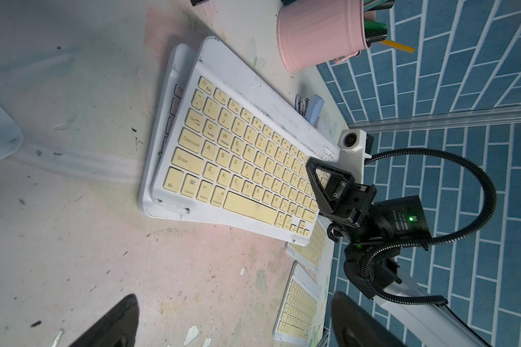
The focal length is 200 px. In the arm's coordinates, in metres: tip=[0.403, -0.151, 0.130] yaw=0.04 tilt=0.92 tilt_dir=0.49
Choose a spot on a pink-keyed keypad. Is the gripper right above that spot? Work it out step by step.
Pink-keyed keypad: at (174, 102)
Going straight down, the gripper lands at: (133, 236)
Gap right in the image ≈ 0.037 m
Gap up in the image ≈ 0.110 m
Image right, in the arm's axes = (cos(yaw), sin(yaw)) = (cos(0.04), sin(0.04)) = (0.999, 0.040)
Image up, in the arm's axes = (-sin(yaw), cos(yaw)) = (-0.040, 0.999)
Move = gap right * image right + gap up * image up = 0.037 * (0.999, 0.040) + 0.110 * (-0.040, 0.999) = (0.033, 0.111) m
Goal = tip + move = (0.403, -0.151) + (0.033, 0.111) = (0.436, -0.040) m
Length of the move = sqrt(0.033^2 + 0.111^2) = 0.116 m
Lined up (within 0.02 m)? 0.116 >= 0.02, so no
